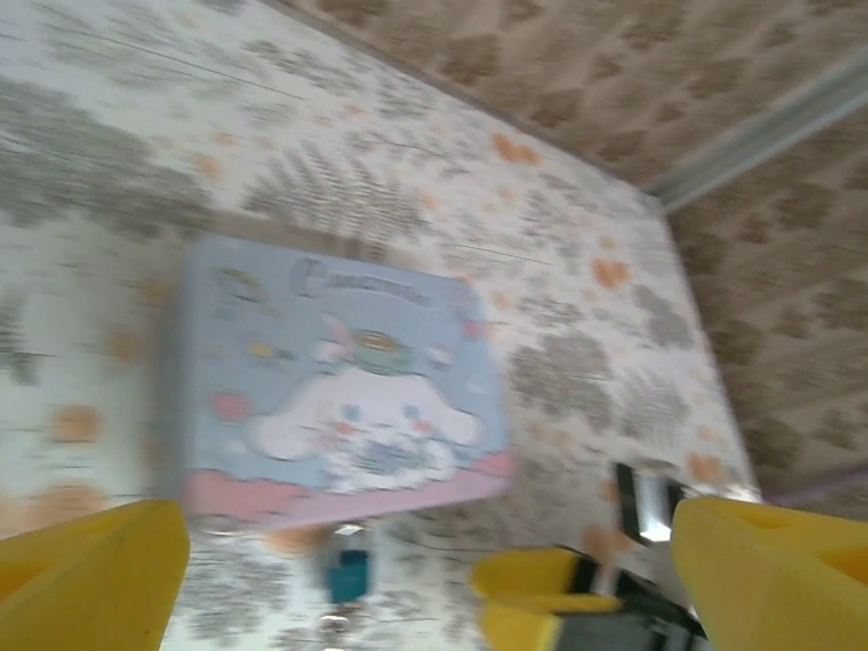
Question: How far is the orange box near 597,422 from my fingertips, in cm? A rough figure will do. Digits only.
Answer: No orange box in view

